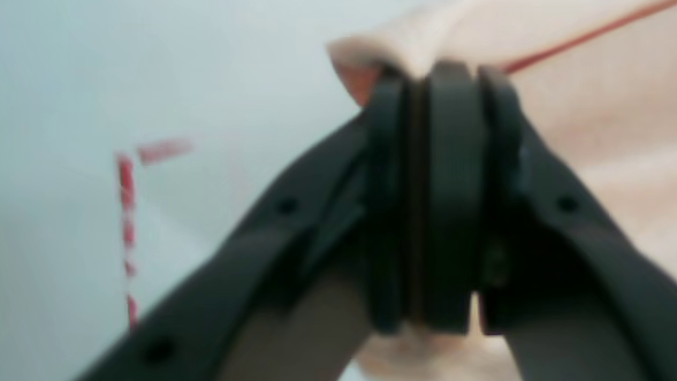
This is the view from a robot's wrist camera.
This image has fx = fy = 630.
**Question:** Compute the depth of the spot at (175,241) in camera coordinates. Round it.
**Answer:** approx. 42 cm

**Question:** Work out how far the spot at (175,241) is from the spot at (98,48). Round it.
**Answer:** approx. 17 cm

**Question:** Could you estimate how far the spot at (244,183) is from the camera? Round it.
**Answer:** approx. 41 cm

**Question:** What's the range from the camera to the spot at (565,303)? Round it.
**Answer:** approx. 8 cm

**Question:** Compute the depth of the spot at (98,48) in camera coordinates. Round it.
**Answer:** approx. 48 cm

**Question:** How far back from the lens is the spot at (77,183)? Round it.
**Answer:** approx. 46 cm

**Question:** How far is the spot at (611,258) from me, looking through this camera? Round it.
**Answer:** approx. 7 cm

